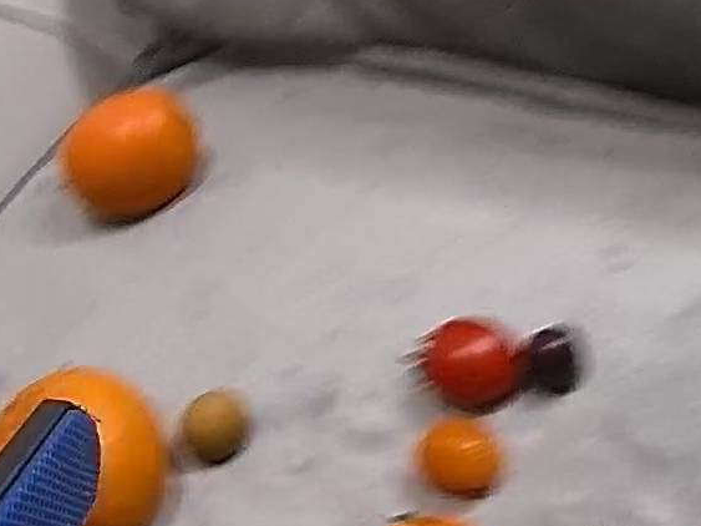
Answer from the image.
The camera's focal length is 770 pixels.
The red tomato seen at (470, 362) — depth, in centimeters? Maybe 25.7 cm.
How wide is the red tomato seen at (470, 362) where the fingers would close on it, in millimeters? roughly 35 mm
